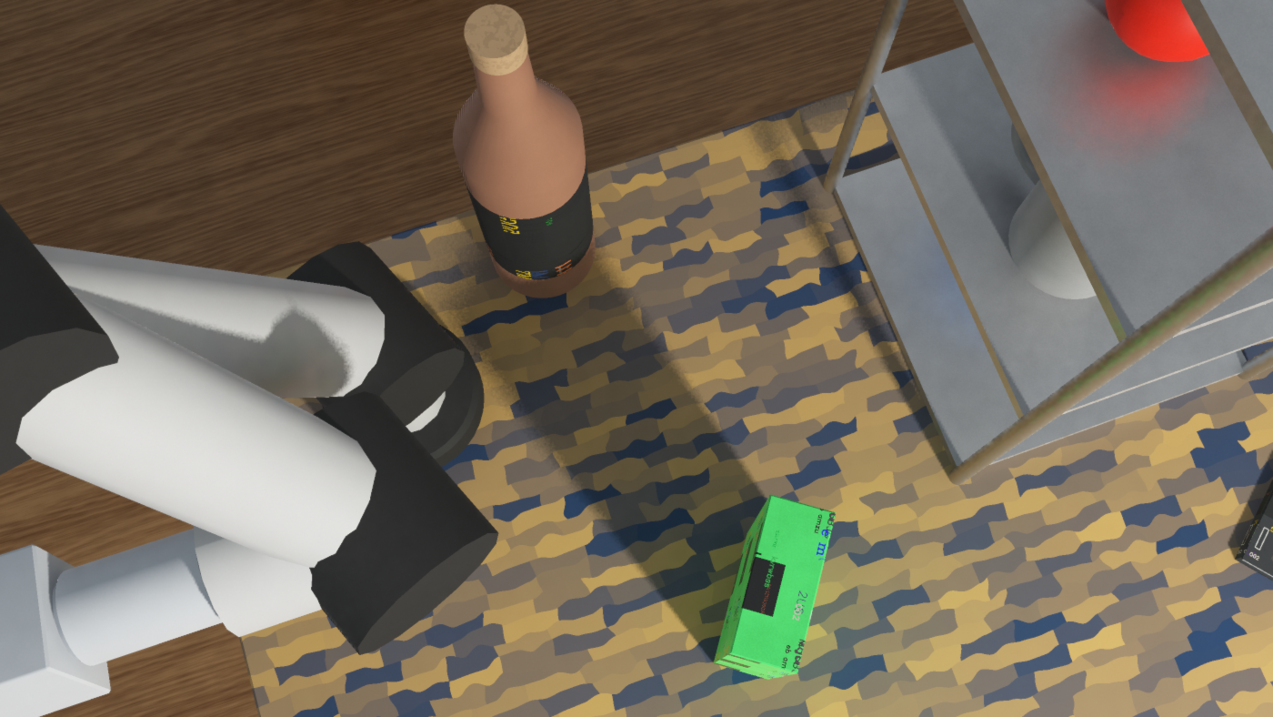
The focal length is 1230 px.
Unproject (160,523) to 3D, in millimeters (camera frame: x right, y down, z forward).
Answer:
(-604, 209, 1558)

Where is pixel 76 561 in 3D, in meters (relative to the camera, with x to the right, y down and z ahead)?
(-0.704, 0.256, 1.546)

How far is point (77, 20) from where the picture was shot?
69.04 inches

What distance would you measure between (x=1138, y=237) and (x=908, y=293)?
0.32 meters

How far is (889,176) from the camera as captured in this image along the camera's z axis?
0.90m

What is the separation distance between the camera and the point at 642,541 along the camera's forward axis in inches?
32.98

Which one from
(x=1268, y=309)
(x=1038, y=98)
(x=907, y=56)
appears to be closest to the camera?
(x=1038, y=98)

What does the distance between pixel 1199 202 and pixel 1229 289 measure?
128 mm

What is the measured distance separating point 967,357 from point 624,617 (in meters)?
0.30

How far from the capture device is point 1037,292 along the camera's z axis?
0.71 meters

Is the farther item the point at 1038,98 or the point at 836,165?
the point at 836,165

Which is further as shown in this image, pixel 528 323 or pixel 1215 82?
pixel 528 323

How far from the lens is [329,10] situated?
1.75 meters

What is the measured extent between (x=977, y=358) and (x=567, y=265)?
0.963ft

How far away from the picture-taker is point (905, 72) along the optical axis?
75.1cm

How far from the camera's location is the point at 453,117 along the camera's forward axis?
1708 mm

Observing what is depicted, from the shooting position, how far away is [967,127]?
740 millimetres
